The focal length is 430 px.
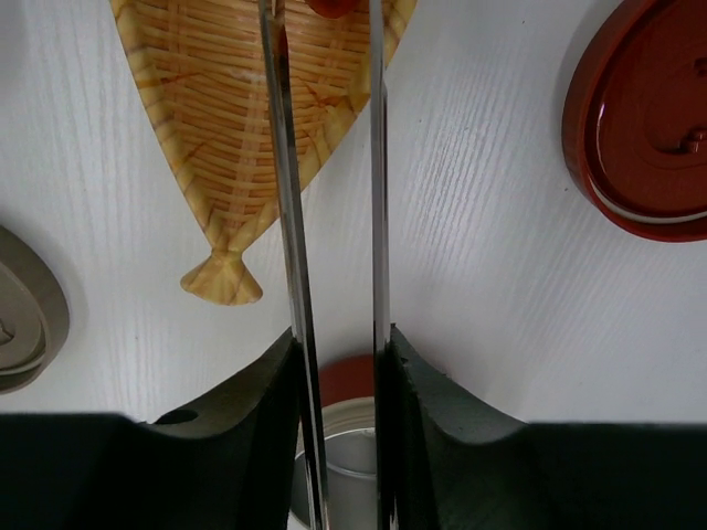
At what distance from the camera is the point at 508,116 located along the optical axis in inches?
7.36

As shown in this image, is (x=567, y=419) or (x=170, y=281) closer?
(x=170, y=281)

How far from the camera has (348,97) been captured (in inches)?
6.02

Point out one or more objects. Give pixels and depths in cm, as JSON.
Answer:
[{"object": "red lid", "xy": [652, 122], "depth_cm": 18.1}, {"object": "orange leaf-shaped dish", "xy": [238, 99], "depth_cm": 17.3}]

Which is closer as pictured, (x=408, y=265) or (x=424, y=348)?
(x=408, y=265)

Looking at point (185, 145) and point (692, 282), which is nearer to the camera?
point (185, 145)

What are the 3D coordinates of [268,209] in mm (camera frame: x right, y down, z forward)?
(-32, -23, 166)

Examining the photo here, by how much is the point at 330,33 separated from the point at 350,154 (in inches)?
2.07

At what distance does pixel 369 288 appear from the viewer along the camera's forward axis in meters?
0.232

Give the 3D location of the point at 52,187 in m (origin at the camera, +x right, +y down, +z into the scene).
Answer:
(-0.144, -0.039, 0.205)

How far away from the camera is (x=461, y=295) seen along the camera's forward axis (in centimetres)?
23.4

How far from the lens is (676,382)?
0.874 ft

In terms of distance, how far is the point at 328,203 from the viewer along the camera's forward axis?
208mm

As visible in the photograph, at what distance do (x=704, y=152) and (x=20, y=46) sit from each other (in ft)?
0.961

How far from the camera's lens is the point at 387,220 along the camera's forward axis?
213mm

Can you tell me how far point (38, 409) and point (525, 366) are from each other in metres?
0.313

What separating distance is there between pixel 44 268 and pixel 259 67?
0.517 feet

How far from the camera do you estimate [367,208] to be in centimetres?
20.9
